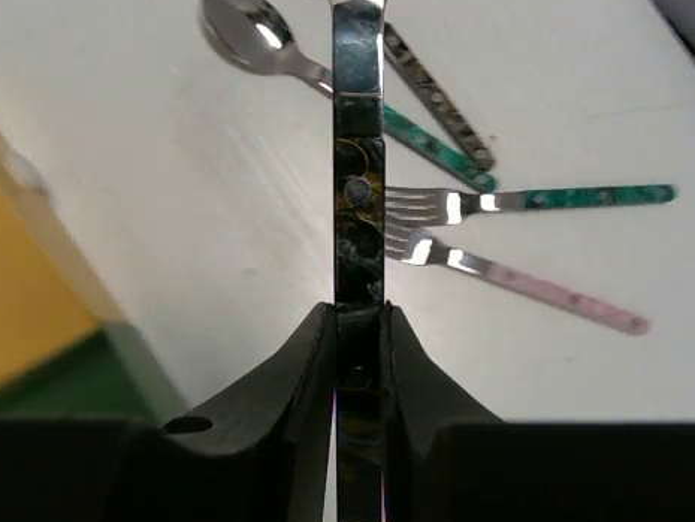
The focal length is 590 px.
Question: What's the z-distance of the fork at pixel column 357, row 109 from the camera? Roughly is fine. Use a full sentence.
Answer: Measured from the camera, the fork at pixel column 357, row 109 is 5 inches away.

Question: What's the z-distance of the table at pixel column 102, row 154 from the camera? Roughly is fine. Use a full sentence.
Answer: Measured from the camera, the table at pixel column 102, row 154 is 14 inches away.

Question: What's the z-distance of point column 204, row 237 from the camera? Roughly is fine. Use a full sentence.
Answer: Measured from the camera, point column 204, row 237 is 14 inches away.

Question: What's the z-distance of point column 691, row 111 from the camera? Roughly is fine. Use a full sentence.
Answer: Measured from the camera, point column 691, row 111 is 16 inches away.

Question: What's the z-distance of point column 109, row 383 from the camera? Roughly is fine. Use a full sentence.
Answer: Measured from the camera, point column 109, row 383 is 13 inches away.

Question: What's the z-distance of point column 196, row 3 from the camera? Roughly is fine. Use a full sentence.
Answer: Measured from the camera, point column 196, row 3 is 15 inches away.

